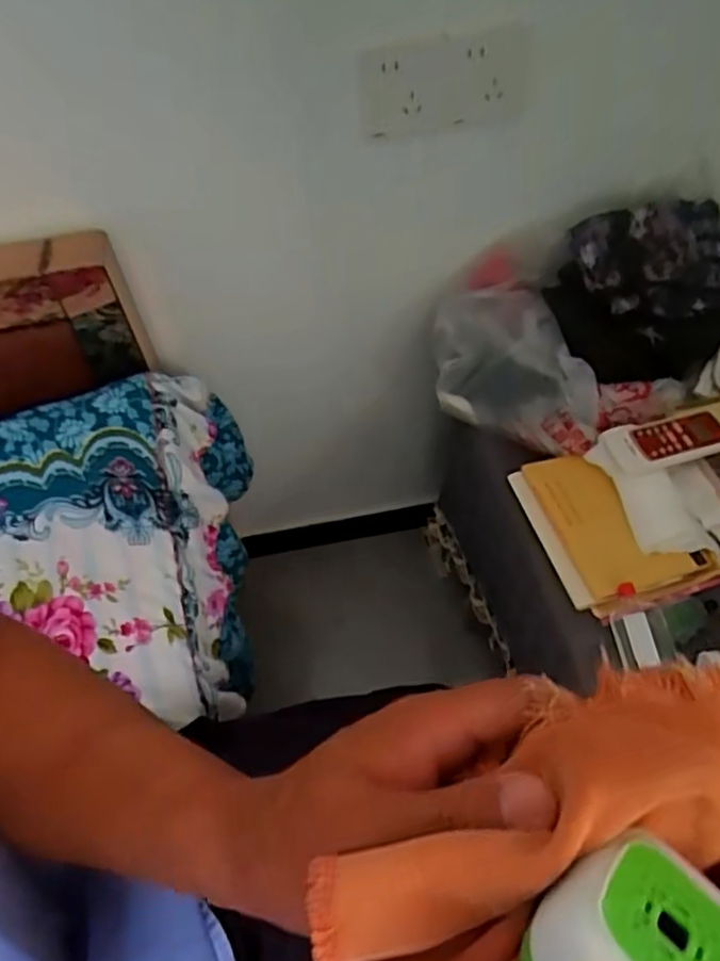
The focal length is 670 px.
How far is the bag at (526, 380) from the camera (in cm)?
80.5
